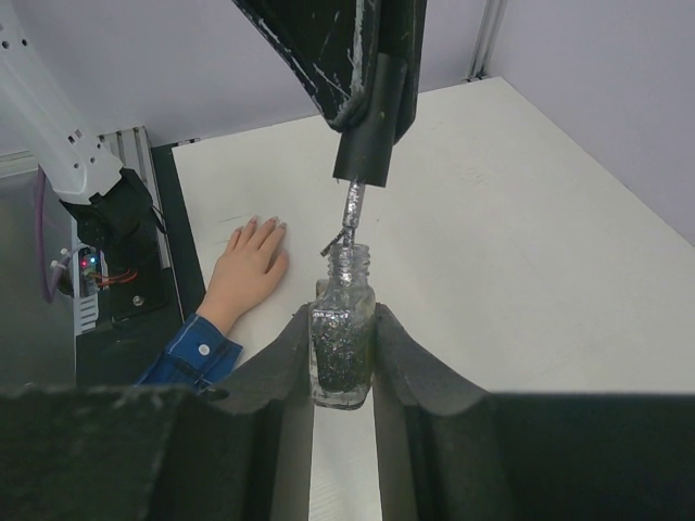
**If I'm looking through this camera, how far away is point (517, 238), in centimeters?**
63.9 cm

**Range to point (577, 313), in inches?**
22.2 in

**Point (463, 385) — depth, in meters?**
0.080 m

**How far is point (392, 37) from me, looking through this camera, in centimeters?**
11.6 cm

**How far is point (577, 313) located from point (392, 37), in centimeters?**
55.2 cm

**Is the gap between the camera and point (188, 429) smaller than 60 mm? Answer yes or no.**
yes

